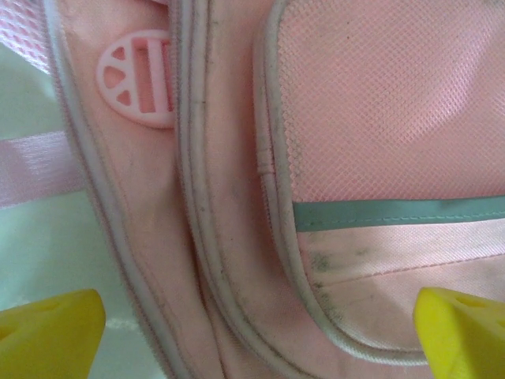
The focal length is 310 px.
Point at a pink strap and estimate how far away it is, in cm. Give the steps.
Position in the image: (37, 163)
Edge pixels: (27, 136), (42, 198)
Apparent size = sqrt((42 - 27)^2 + (198 - 136)^2) = 64 px
True size: about 2.6 cm
Distance from the camera = focal length * true size / apparent size = 310 * 2.6 / 64 = 12.6 cm
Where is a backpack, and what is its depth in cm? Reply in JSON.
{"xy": [372, 136], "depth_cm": 11.4}
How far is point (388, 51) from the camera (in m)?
0.116
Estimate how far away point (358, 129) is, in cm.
11.2
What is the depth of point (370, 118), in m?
0.114
